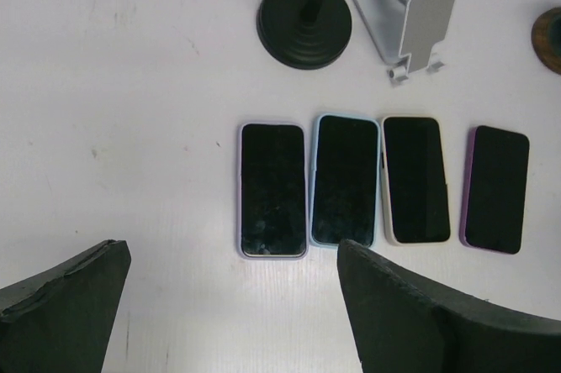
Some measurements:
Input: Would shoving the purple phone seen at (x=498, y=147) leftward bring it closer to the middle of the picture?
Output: yes
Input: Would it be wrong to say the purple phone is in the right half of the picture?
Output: no
